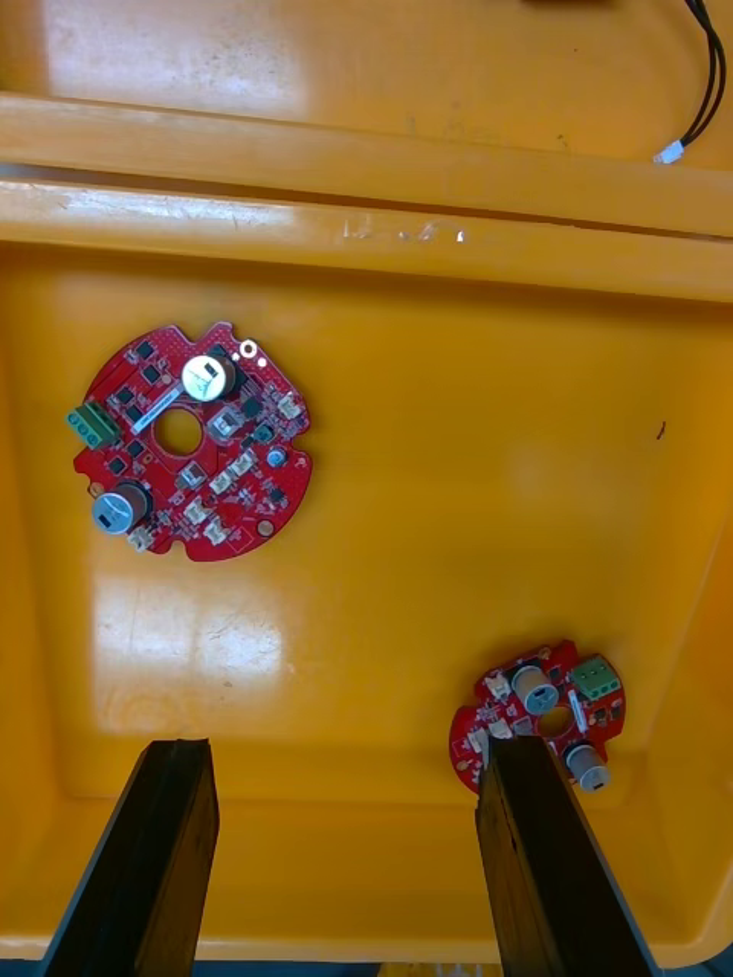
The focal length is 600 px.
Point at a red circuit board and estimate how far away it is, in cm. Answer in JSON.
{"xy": [258, 504], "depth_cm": 23.4}
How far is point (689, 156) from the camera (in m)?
0.206
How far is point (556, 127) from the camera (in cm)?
20.3
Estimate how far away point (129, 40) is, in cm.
19.0
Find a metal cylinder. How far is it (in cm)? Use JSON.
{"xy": [533, 687], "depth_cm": 26.1}
